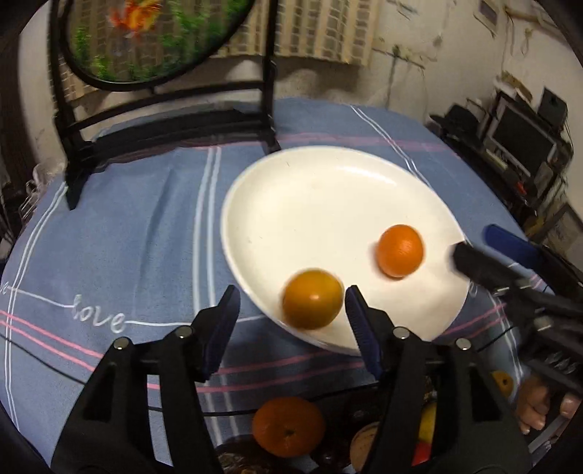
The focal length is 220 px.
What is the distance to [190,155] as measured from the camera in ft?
0.998

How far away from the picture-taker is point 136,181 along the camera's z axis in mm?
255

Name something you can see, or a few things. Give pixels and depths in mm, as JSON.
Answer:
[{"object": "plate", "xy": [328, 190], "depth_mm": 264}, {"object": "yellow-orange fruit", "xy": [312, 299], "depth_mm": 115}, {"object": "blue cloth", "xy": [146, 226], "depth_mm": 204}]

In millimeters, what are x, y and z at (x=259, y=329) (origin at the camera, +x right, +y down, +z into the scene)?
(-24, 75, 157)

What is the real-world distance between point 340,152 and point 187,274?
23.7 cm

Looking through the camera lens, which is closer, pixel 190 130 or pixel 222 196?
pixel 222 196

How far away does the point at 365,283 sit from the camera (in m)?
0.188

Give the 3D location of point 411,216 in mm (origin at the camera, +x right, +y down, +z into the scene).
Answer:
(146, -18, 246)

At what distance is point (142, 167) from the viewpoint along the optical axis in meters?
0.276

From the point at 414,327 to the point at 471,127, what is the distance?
118.2 cm

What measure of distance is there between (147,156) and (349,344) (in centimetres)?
37.5

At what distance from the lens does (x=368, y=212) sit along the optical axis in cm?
24.7

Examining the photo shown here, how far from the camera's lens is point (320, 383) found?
13.3cm

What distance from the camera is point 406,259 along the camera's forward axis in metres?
0.168

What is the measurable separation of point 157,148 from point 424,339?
0.431 meters

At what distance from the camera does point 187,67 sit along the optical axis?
220 mm

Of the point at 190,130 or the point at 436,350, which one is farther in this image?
the point at 190,130

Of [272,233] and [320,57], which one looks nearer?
[272,233]
